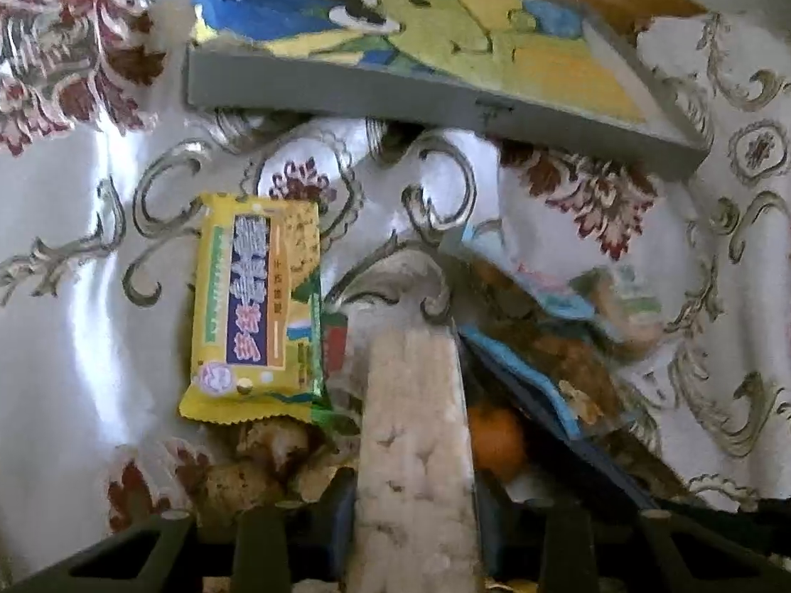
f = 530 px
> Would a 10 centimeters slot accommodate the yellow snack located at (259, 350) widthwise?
Yes
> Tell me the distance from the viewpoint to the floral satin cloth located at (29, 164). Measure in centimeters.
18.5 centimeters, roughly.
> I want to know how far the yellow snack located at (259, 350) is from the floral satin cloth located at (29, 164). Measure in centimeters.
It's about 14.9 centimeters.
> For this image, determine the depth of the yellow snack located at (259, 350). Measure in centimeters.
About 19.4 centimeters from the camera.
